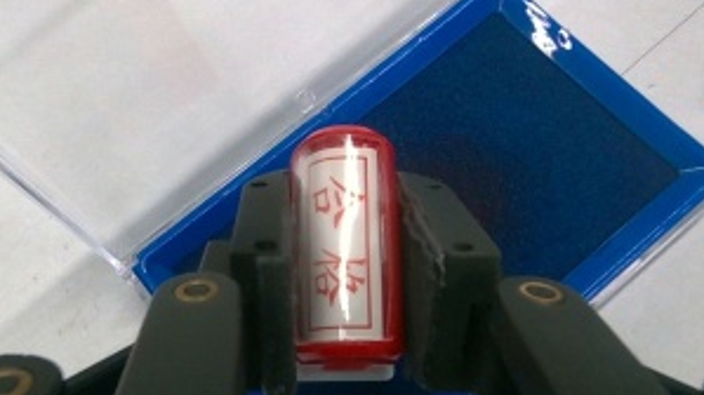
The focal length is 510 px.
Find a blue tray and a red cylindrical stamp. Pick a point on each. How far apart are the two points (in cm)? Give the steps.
Blue tray: at (512, 118), depth ≈ 13.7 cm
Red cylindrical stamp: at (344, 201), depth ≈ 10.2 cm
Difference in the image plane ≈ 5.4 cm
Depth difference = 13.7 − 10.2 = 3.5 cm
Total distance = √(difference in the image plane² + depth difference²) = √(5.4² + 3.5²) = 6.4 cm
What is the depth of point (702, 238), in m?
0.139
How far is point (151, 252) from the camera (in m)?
0.131
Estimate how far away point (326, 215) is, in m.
0.102
